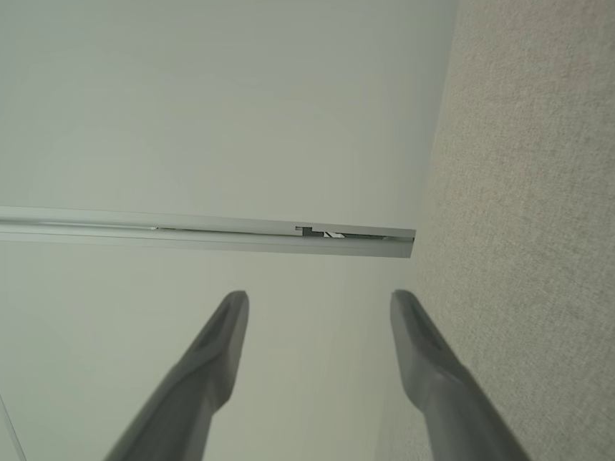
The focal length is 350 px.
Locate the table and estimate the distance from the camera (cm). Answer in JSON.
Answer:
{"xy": [607, 196], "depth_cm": 14.9}

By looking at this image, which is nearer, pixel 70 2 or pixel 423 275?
pixel 423 275

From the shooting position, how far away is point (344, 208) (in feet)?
2.428

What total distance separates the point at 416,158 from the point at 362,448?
0.804 meters

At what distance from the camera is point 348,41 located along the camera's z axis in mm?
647

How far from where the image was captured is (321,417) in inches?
35.87

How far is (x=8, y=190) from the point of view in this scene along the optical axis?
28.23 inches

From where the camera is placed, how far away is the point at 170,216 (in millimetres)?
736

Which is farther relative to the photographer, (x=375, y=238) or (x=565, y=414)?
(x=375, y=238)

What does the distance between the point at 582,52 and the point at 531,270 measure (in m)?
0.110

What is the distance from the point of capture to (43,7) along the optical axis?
2.064 ft

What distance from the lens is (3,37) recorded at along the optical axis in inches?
25.19

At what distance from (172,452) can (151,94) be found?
0.717 meters

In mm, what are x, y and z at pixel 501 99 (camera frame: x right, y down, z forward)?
(132, -89, 246)

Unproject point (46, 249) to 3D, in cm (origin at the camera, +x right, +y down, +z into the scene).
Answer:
(-55.5, 4.1, 75.1)

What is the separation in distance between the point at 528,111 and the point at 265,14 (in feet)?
1.802

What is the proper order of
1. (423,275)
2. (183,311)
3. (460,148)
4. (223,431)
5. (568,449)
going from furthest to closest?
1. (223,431)
2. (183,311)
3. (423,275)
4. (460,148)
5. (568,449)

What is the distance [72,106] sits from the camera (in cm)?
67.2
